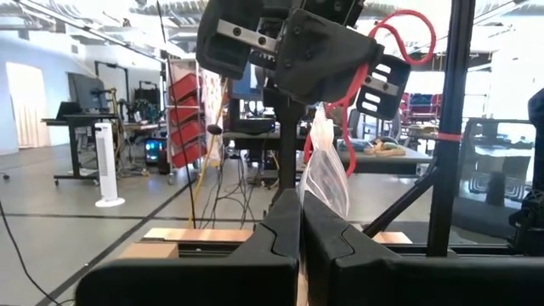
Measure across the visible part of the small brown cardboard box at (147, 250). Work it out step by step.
True size ≈ 11.5 cm
Opposite edges: (125, 250), (178, 250)
Size in pixels = 178 - 125 = 53 px
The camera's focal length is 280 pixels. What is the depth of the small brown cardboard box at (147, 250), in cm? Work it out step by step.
Distance = focal length · true size / size in pixels = 280 · 11.5 / 53 = 60.8 cm
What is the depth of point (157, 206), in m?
3.217
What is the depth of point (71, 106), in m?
3.677
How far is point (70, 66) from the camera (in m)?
5.067
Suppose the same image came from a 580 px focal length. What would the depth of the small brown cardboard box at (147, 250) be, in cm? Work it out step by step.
Distance = focal length · true size / size in pixels = 580 · 11.5 / 53 = 125.8 cm
